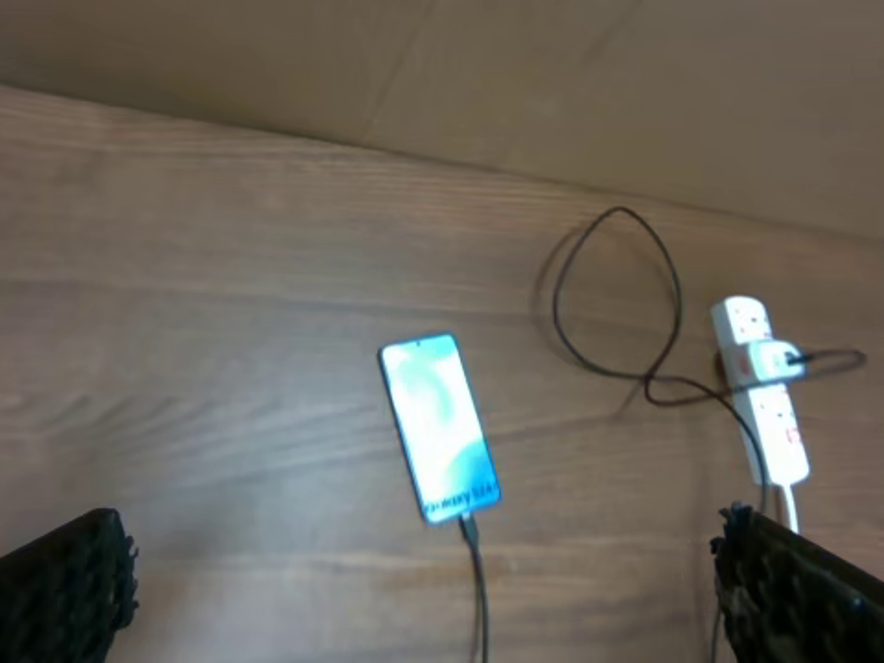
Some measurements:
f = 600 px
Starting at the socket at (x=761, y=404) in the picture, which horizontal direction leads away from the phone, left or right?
right

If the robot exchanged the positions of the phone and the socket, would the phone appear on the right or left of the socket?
right

